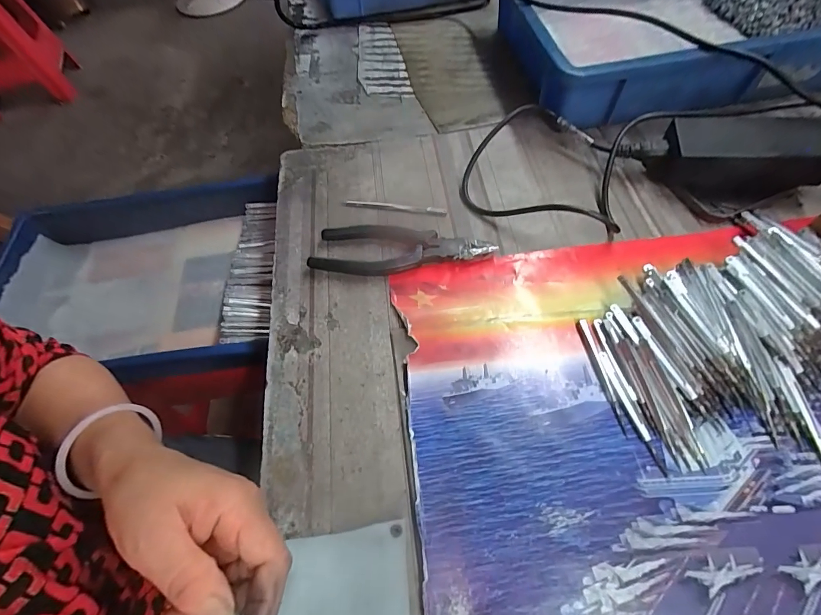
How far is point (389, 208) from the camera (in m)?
0.393
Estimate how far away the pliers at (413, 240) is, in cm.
35.8
